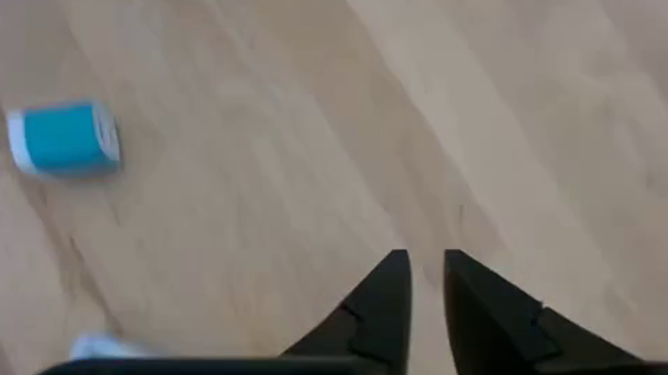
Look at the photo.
In the wrist camera view, aligning the jaws with the blue cylinder takes a move of one hundred fifty-four millimetres to the left and eight millimetres up.
The approach-axis offset between the TCP and the blue cylinder is ninety-nine millimetres.
